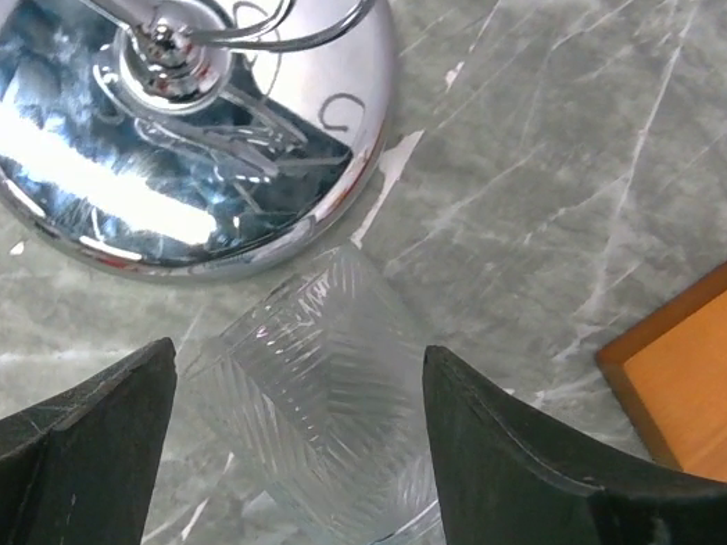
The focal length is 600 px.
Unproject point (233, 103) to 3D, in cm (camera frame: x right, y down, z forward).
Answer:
(-4.2, -5.5, 19.2)

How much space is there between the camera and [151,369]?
5.00 inches

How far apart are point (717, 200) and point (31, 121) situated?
25.1 centimetres

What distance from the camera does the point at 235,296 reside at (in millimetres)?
213

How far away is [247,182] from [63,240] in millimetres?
63

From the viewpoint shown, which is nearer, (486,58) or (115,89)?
(115,89)

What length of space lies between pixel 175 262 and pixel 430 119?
105 millimetres

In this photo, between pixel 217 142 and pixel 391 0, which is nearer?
pixel 217 142

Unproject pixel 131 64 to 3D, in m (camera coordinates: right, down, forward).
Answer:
(-0.073, -0.065, 0.183)

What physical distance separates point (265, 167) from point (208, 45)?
4.1 cm

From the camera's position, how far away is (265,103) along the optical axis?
0.20 metres

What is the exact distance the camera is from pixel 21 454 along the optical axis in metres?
0.07

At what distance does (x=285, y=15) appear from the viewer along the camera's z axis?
7.82 inches

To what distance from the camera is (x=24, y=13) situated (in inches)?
7.01

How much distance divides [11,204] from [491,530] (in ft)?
0.56

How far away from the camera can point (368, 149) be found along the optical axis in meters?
0.21

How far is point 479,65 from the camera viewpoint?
226mm

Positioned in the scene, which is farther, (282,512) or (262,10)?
(282,512)

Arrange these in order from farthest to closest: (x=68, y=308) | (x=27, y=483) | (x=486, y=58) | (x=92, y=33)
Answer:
(x=486, y=58)
(x=68, y=308)
(x=92, y=33)
(x=27, y=483)

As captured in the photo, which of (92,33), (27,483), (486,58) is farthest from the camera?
(486,58)

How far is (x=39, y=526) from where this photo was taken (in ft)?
0.25

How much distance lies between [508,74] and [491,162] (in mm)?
33

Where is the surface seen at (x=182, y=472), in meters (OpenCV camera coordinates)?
(-0.065, 0.072, 0.212)
